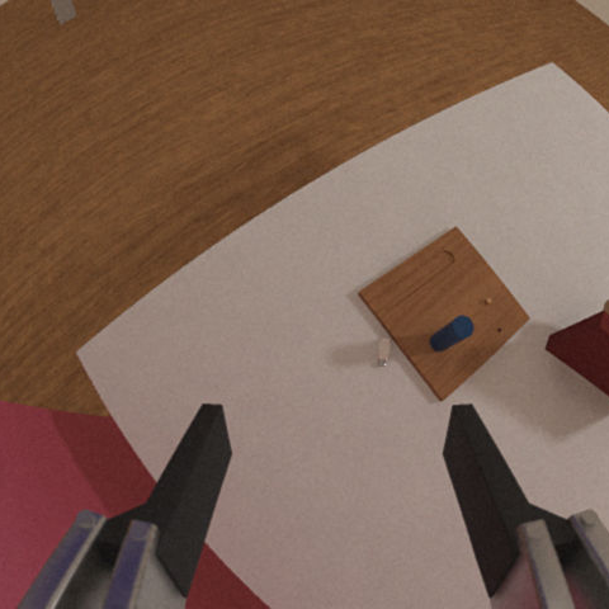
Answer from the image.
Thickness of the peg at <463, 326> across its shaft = 23 mm
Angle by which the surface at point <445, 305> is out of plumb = 90 deg
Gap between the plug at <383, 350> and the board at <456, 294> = 4 mm
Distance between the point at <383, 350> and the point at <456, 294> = 115 mm
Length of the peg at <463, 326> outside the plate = 66 mm
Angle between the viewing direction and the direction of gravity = 19 deg
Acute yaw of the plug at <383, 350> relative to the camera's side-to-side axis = 78 deg
